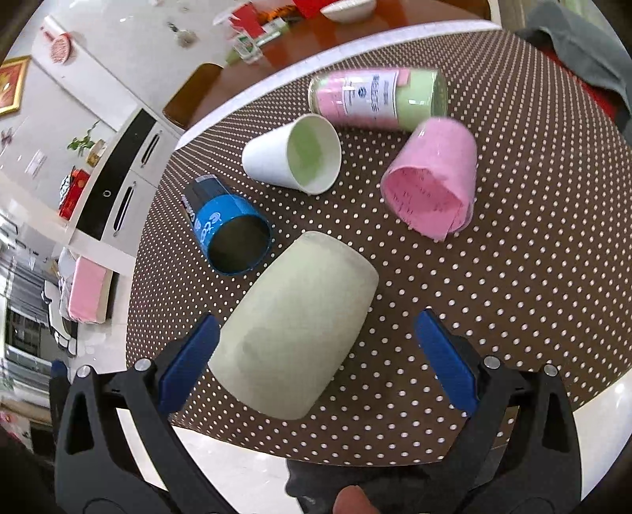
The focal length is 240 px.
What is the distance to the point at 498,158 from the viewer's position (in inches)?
6.60

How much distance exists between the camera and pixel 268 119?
0.351 meters

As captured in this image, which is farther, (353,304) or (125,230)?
(125,230)

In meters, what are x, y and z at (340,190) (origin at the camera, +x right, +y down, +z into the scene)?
(0.022, -0.051, 0.230)

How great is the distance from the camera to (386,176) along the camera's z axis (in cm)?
15.4

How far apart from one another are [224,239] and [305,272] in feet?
0.377

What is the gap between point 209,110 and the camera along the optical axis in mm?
535

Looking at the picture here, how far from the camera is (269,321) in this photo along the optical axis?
12.1 cm

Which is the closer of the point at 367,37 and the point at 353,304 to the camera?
the point at 353,304

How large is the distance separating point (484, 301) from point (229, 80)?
32.42 inches

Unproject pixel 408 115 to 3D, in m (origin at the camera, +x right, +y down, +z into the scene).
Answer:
(0.078, -0.111, 0.180)

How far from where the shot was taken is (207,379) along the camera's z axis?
209 mm

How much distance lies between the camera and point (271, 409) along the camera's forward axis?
108 mm

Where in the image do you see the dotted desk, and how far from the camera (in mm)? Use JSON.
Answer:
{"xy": [514, 277], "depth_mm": 132}

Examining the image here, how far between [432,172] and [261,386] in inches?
6.06

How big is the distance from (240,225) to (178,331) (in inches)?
6.57

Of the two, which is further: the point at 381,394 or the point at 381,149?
the point at 381,149

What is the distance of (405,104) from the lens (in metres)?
0.174
